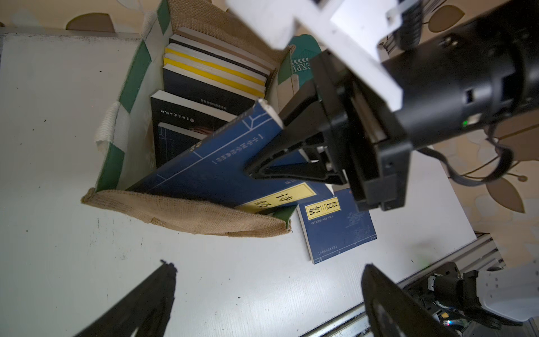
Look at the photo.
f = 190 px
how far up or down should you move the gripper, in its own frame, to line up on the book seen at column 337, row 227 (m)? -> down 0.223 meters
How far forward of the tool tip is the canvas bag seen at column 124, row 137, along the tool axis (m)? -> about 0.120 meters
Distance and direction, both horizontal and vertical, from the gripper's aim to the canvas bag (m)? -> left 0.146 meters, up 0.028 meters
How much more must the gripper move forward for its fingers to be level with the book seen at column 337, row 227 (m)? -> about 0.267 meters
